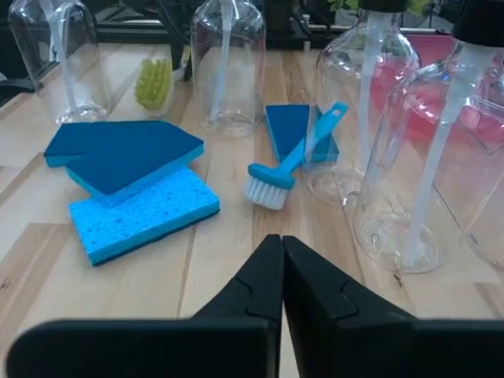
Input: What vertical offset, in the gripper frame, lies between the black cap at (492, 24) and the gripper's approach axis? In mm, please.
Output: up 73
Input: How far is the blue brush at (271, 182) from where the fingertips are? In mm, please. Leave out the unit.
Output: 168
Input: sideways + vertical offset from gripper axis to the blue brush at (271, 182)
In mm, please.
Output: right 7 / down 34
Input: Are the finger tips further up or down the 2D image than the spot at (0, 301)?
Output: up
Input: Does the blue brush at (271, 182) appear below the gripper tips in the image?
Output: nope
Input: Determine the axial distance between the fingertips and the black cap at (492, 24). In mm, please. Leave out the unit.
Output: 78
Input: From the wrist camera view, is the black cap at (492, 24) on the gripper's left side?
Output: nope
